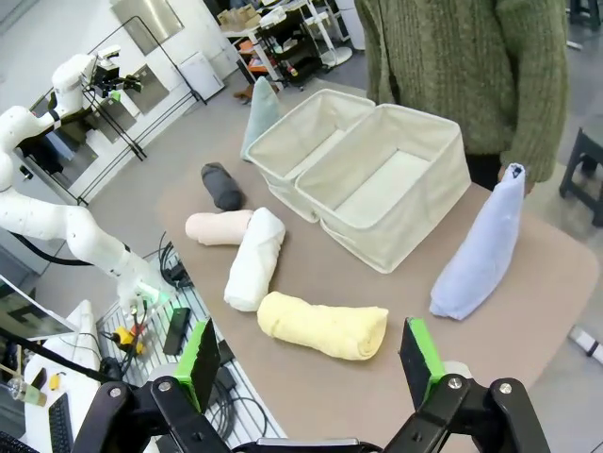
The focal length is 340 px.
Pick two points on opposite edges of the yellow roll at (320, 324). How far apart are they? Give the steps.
Actual size ≈ 7.3 cm
Endpoints: (317, 349), (323, 306)
Apparent size = √((323 - 317)² + (349 - 306)²) = 43 px
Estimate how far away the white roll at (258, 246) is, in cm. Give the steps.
Actual size ≈ 22.0 cm
Endpoints: (240, 309), (269, 212)
Apparent size = √((269 - 240)² + (309 - 212)²) = 101 px
Depth = focal length · actual size / apparent size = 340 · 22.0 / 101 = 74.1 cm
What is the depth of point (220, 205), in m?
0.893
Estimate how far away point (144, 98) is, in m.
3.748
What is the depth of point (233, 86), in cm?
391.4
